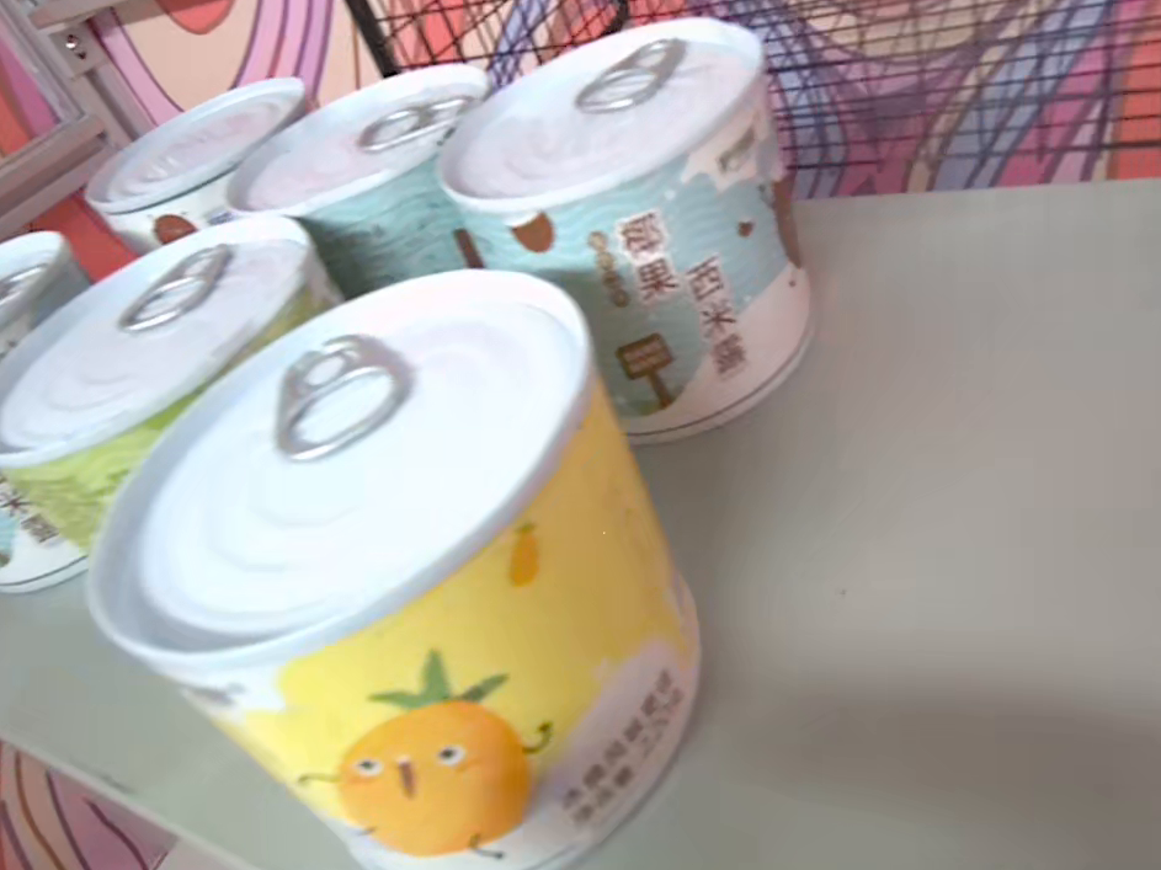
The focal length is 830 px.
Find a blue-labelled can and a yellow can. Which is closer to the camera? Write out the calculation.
Blue-labelled can: pixel (616, 185), depth ≈ 15.7 cm
Yellow can: pixel (387, 569), depth ≈ 9.6 cm
Comparison: 9.6 < 15.7
Answer: yellow can
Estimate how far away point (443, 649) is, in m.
0.099
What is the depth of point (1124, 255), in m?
0.190
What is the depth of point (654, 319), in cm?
17.6
